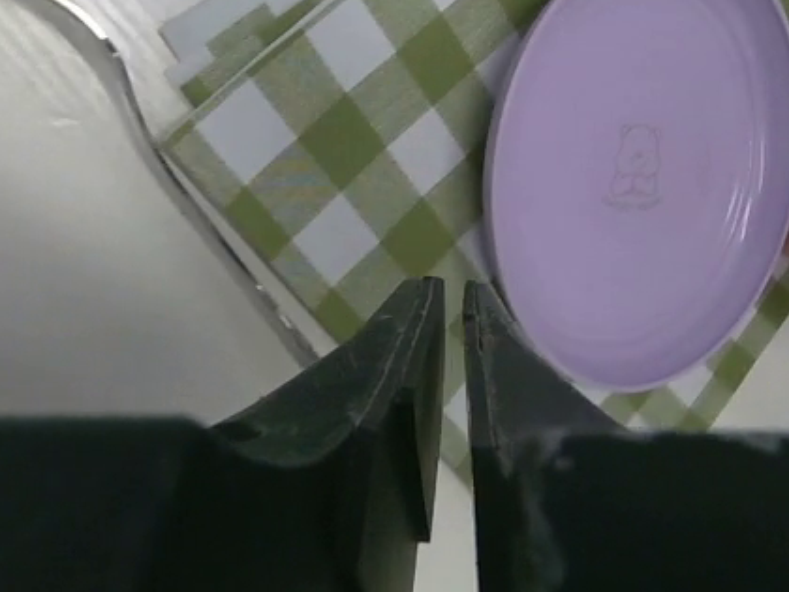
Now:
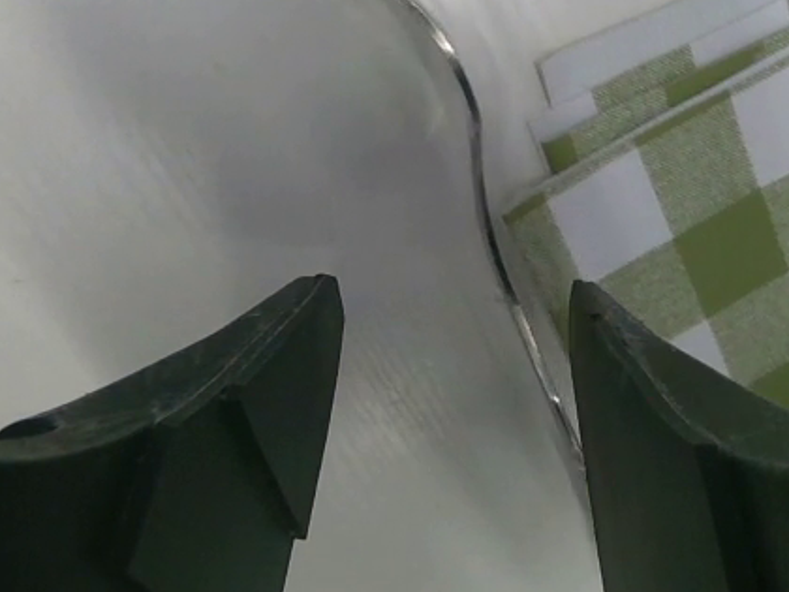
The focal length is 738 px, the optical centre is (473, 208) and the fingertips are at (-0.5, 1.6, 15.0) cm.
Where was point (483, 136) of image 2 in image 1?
[135, 88]
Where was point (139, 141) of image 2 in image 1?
out of view
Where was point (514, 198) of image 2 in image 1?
[170, 129]
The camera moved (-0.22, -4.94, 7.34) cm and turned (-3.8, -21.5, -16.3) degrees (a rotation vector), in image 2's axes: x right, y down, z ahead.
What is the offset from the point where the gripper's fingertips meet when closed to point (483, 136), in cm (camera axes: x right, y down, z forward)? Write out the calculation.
Match in image 1: (135, 88)
Lens distortion: small
With the camera's turn undone = (135, 88) rotated by (3.8, 21.5, 16.3) degrees = (476, 2)
Disparity in y = 2 - 136 = -134 px
Pixels from centre = 2 - 208 = -206 px
Depth = (focal length * move down - pixels from centre * move ahead) / disparity = (738 * (-4.94) - (-206) * 7.34) / (-134) = (-3645.72 - (-1512.04)) / (-134) = -2133.68 / (-134) = 15.9 cm
Right of the camera = (x - centre x) * depth / focal length = (483 - 473) * 15.9 / 738 = 0.2 cm
Down from the camera = (y - centre y) * depth / focal length = (136 - 208) * 15.9 / 738 = -1.6 cm
From the fingertips = (right, down, depth) - fingertips = (0.2, -1.6, 15.9) - (-0.5, 1.6, 15.0) = (0.7, -3.2, 0.9) cm
Between the fingers? no
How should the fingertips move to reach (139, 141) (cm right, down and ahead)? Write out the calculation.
Match in image 1: out of view, so can't triangulate
Depth by eye ≈ 14.9 cm
Right of the camera = (x - centre x) * depth / focal length = (139 - 473) * 14.9 / 738 = -6.7 cm
Down from the camera = (y - centre y) * depth / focal length = (141 - 208) * 14.9 / 738 = -1.4 cm
From the fingertips = (right, down, depth) - fingertips = (-6.7, -1.4, 14.9) - (-0.5, 1.6, 15.0) = (-6.2, -3.0, -0.1) cm
Between the fingers? no
